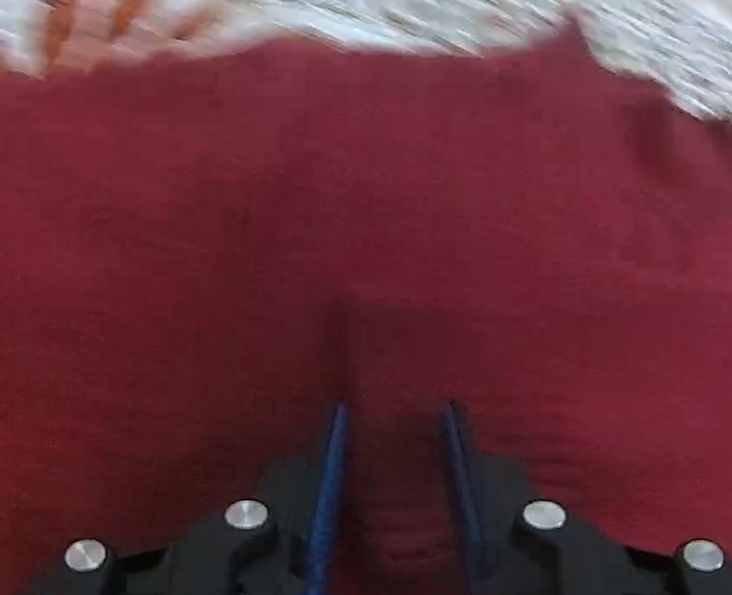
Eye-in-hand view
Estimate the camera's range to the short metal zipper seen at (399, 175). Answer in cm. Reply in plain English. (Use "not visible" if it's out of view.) not visible
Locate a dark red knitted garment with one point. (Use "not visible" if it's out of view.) (234, 259)
